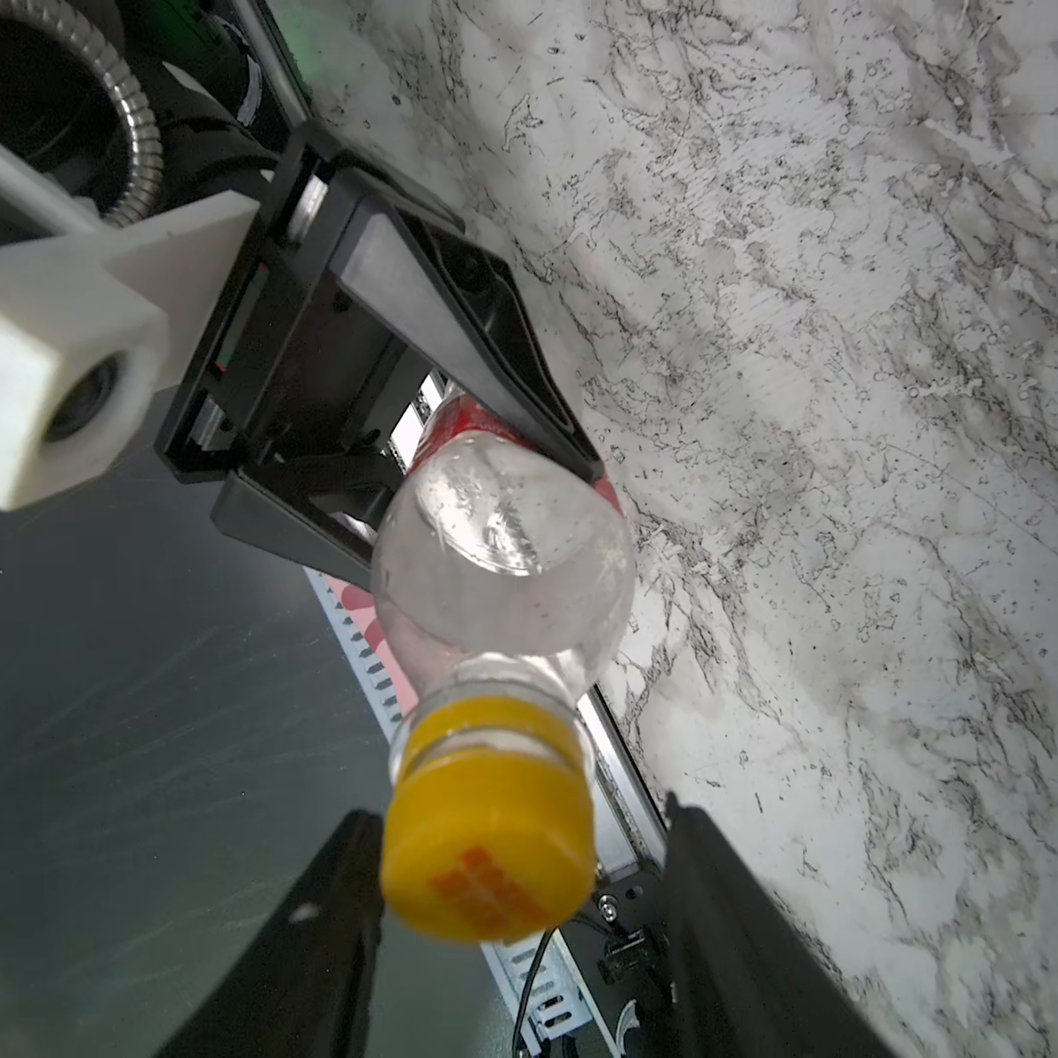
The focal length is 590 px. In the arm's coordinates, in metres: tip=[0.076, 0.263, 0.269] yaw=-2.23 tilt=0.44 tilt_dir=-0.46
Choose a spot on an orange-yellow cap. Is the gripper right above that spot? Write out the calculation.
Orange-yellow cap: at (488, 865)
Where the gripper would land: (537, 851)
Offset right in the image: about -0.005 m
Offset up in the image: about 0.009 m, after correcting for the viewing angle (in raw pixels, the point is below the landing spot)
Image right, in the arm's axes = (cos(yaw), sin(yaw)) = (cos(-2.23), sin(-2.23)) = (-0.612, -0.790)
Image up, in the arm's axes = (-sin(yaw), cos(yaw)) = (0.790, -0.612)
Move = offset right * image right + offset up * image up = -0.005 * (-0.612, -0.790) + 0.009 * (0.790, -0.612) = (0.010, -0.002) m
Goal = tip + move = (0.076, 0.263) + (0.010, -0.002) = (0.086, 0.261) m
Distance to move = sqrt(0.010^2 + (-0.002)^2) = 0.010 m
Lined up (within 0.02 m)? 0.010 < 0.02, so yes
